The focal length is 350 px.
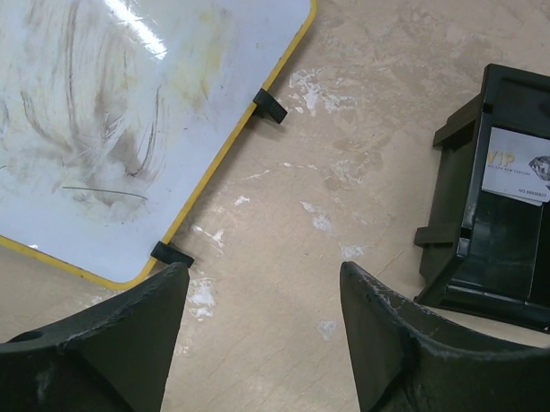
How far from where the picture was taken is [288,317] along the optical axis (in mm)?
299

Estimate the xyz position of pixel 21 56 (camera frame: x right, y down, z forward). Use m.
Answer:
(-0.155, -0.091, 0.216)

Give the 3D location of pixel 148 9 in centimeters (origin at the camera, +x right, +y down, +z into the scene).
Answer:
(-8.8, -13.8, 24.6)

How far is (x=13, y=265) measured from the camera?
0.31m

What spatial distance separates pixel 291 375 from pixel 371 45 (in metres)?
0.31

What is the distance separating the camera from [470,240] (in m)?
0.23

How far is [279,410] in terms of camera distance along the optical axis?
11.42 inches

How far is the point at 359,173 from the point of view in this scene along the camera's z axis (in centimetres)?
31.4

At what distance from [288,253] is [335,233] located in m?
0.04

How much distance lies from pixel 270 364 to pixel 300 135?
0.20 m

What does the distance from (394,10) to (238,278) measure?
292 mm

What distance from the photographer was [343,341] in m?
0.30

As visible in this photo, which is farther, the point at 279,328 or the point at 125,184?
the point at 279,328

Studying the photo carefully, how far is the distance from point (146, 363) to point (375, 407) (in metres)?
0.07

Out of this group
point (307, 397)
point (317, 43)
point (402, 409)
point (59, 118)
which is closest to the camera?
point (402, 409)

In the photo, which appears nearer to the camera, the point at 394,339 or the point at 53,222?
the point at 394,339

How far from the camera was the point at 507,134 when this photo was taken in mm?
307

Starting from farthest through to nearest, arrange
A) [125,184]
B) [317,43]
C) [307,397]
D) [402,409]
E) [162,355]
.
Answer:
[317,43], [307,397], [125,184], [162,355], [402,409]

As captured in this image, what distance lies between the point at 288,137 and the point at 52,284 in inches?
9.63

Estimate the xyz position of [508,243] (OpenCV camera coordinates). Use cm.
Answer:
(20.5, 3.3, 30.0)

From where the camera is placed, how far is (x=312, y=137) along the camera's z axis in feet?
1.04

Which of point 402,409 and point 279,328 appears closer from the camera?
point 402,409

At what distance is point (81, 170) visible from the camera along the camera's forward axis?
24.4 centimetres
